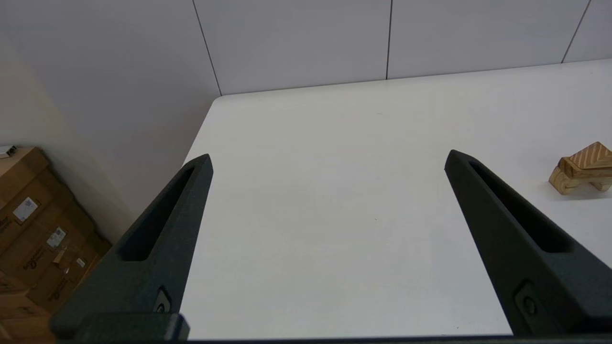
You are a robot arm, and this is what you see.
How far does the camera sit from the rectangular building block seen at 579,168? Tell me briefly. Somewhere near 389 millimeters.
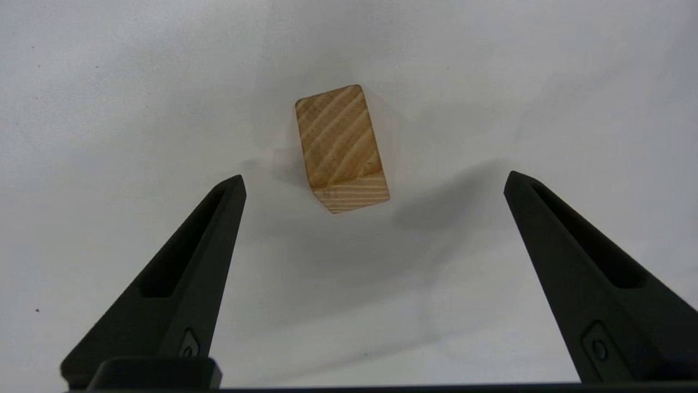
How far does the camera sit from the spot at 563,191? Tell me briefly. Somewhere near 146 millimeters.
